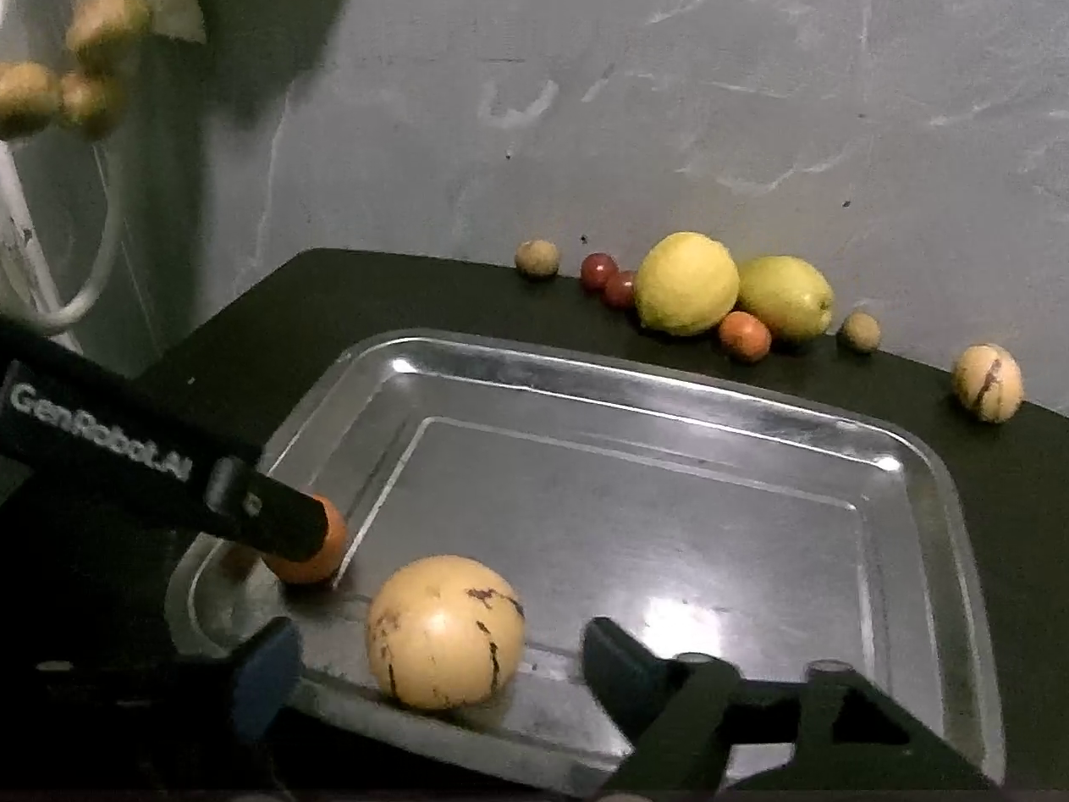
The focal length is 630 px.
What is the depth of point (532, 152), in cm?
34.7
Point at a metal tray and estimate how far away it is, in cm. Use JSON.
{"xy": [925, 482], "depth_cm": 23.2}
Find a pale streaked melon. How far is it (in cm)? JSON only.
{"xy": [446, 633], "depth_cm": 16.9}
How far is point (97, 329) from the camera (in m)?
0.56
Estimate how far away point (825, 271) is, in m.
0.32
